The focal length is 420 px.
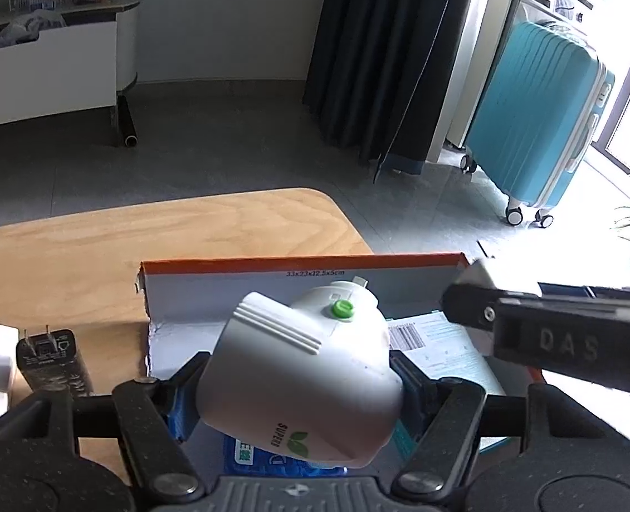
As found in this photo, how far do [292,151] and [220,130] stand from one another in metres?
0.253

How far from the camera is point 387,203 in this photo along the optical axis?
1165 mm

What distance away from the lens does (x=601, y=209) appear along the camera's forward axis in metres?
1.604

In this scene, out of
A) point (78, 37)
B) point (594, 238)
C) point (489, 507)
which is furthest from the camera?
point (594, 238)

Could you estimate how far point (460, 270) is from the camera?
0.298 meters

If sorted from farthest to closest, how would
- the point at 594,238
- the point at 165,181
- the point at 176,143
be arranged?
the point at 594,238, the point at 176,143, the point at 165,181

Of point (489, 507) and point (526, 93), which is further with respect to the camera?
point (526, 93)

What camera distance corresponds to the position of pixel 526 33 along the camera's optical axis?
1109mm

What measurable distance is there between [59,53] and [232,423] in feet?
3.387

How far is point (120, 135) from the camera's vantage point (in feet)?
3.839

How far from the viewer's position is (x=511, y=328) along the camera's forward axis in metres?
0.122

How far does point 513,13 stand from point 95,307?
159.5 cm

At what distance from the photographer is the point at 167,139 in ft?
3.949

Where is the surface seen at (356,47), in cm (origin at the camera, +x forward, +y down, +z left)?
(118.1, -64.9, -13.2)

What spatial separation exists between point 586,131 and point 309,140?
90.7 centimetres

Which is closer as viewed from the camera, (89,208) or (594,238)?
(89,208)

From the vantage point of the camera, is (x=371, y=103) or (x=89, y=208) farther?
(x=371, y=103)

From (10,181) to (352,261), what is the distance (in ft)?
3.606

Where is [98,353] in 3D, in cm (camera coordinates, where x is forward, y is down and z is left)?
(23.1, 6.1, 13.5)

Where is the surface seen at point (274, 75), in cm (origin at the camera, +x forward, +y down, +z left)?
(153.6, -71.5, 15.6)

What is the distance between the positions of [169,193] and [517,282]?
963 mm

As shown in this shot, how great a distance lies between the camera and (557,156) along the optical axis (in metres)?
1.089

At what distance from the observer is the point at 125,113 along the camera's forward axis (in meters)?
1.256
